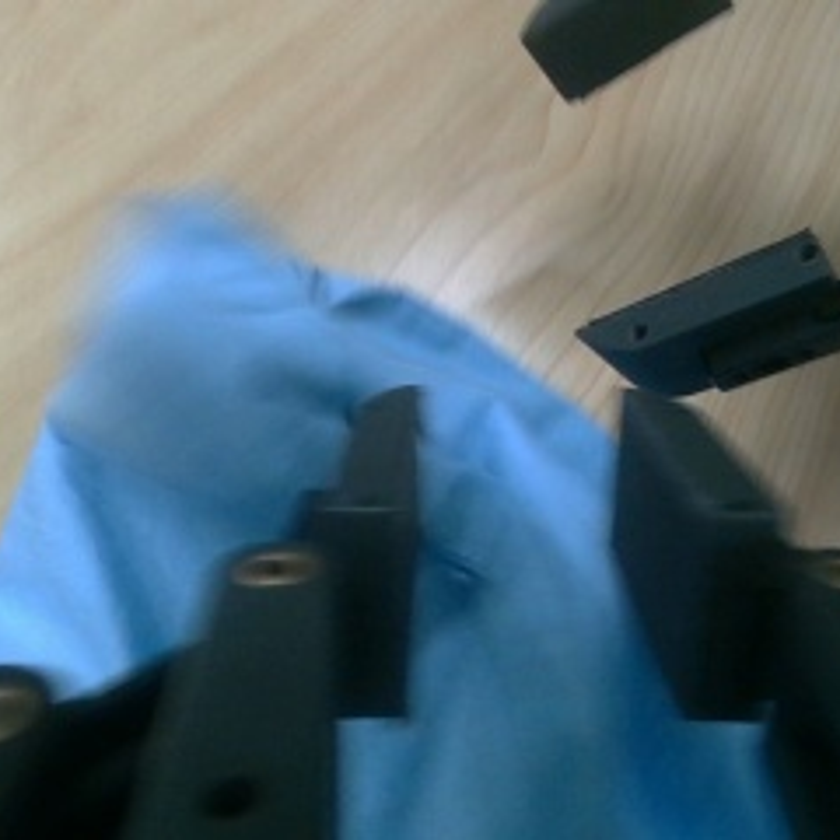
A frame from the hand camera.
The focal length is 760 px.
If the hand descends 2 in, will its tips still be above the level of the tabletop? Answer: Yes
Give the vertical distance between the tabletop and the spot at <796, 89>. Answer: 0.0 in
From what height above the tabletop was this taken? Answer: 6.6 in
